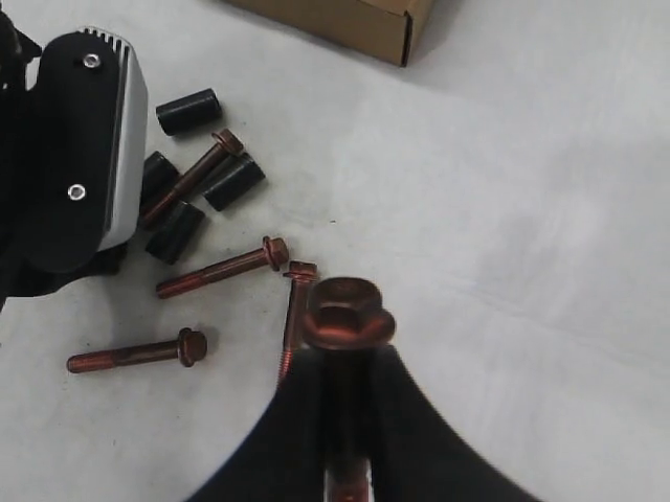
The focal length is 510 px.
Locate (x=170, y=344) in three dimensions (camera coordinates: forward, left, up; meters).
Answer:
(0.247, 0.082, -0.057)

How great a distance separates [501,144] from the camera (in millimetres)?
259

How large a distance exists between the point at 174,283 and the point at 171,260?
0.038 feet

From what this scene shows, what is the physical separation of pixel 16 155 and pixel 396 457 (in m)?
0.145

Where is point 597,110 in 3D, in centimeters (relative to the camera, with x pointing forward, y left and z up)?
(26.0, -13.0, 5.9)

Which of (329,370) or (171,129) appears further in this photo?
(171,129)

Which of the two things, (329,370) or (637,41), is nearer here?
(329,370)

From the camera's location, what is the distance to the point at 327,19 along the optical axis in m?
0.256

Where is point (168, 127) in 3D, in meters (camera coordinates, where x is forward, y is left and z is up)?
(0.259, 0.087, 0.051)

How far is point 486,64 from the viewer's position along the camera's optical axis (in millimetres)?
266

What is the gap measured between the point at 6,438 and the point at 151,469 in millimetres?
75

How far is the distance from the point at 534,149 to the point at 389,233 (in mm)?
84

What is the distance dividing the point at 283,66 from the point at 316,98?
26 millimetres

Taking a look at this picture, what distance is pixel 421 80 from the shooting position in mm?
267

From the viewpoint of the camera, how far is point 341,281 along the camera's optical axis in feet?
0.339

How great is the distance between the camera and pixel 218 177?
0.845 ft

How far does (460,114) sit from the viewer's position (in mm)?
263

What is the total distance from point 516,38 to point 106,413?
281 millimetres

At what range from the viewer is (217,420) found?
9.78 inches

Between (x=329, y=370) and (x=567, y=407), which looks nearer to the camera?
(x=329, y=370)

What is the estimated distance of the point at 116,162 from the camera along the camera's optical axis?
0.541 feet
